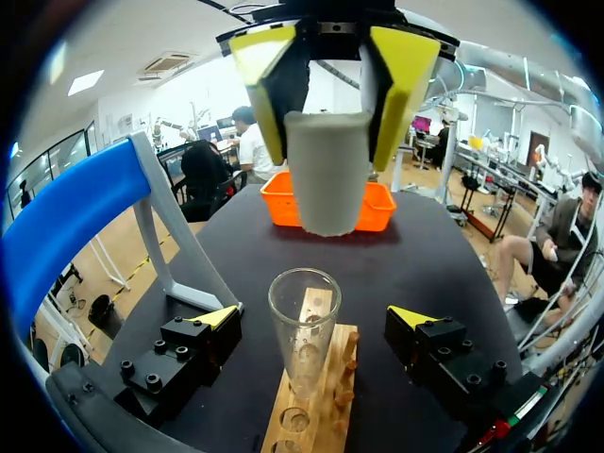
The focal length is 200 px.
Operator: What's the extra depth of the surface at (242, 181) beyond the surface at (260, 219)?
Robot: Approx. 85.9 centimetres.
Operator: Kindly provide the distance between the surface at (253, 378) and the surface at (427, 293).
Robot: Approx. 29.6 centimetres.
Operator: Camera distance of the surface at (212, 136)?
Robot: Approx. 154.9 centimetres.
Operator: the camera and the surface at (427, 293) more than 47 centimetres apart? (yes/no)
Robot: No.
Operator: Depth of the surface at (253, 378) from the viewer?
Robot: Approx. 19.3 centimetres.
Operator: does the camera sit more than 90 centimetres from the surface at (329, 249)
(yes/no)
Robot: No.
